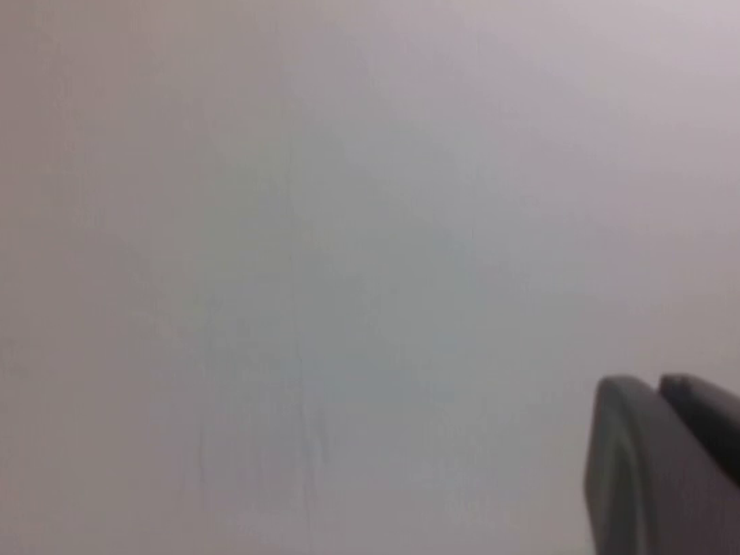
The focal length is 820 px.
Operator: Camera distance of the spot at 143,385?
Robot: 750 mm
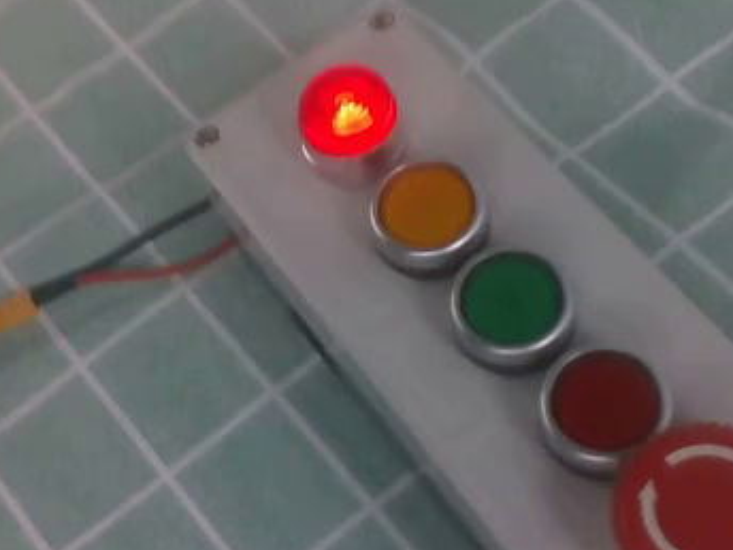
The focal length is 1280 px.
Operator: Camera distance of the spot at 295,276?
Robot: 325 mm
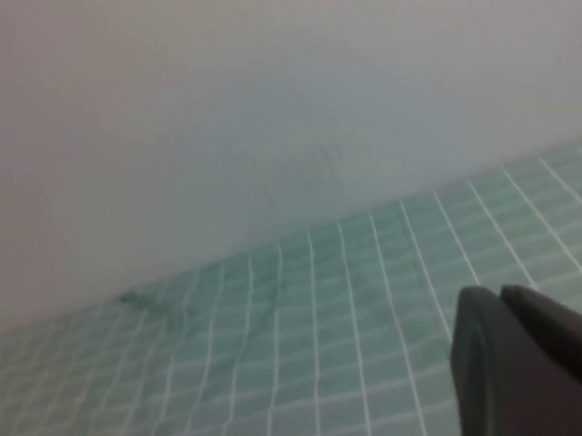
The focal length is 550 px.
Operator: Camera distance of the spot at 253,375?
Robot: 605 mm
